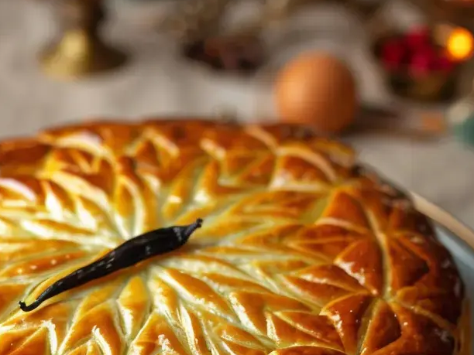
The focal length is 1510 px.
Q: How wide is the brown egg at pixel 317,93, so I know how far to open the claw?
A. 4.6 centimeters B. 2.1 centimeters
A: A. 4.6 centimeters
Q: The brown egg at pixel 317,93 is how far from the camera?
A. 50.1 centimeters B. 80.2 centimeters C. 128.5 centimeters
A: B. 80.2 centimeters
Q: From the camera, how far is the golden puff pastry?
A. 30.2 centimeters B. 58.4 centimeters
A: B. 58.4 centimeters
